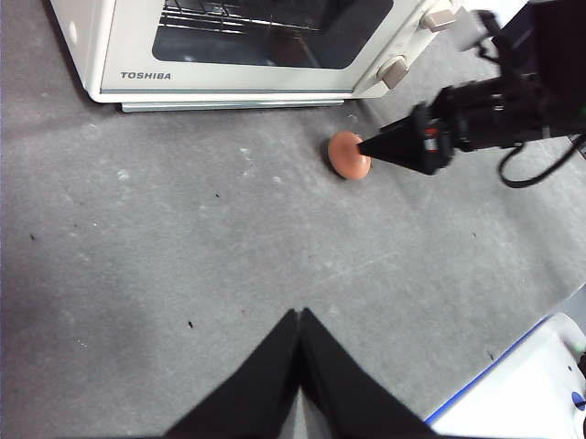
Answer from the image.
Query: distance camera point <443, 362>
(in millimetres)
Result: 410
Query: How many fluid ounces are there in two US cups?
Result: Two US cups equal 16 US fluid ounces.
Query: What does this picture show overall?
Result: A black robot gripper is next to a rounded reddish-brown object on a grey surface, with a white Toshiba toaster oven at the top and part of a white and blue object at the lower right.
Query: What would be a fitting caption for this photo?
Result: A robot gripper reaches toward a small reddish-brown object beside a Toshiba oven.
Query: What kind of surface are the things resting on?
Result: A dark grey, speckled surface
